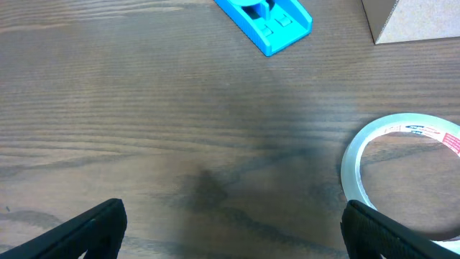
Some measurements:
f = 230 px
Based on this wrist cam shot, is the blue plastic block left of where the TCP is now? Write 1 for yes and 0 for no.

0

left or right for the tape roll

right

What forward distance along the gripper's pointing direction separates the fingertips from the blue plastic block in centimetres?

18.0

The tape roll relative to the end effector axis, up/down, as seen from the wrist camera in centimetres?

up by 0.3

Give the along-axis distance from the fingertip plane to the tape roll. (in centimetres)

7.6

For the gripper to line up with the blue plastic block, what vertical move in the gripper frame is needed in centimetres?

up by 6.7

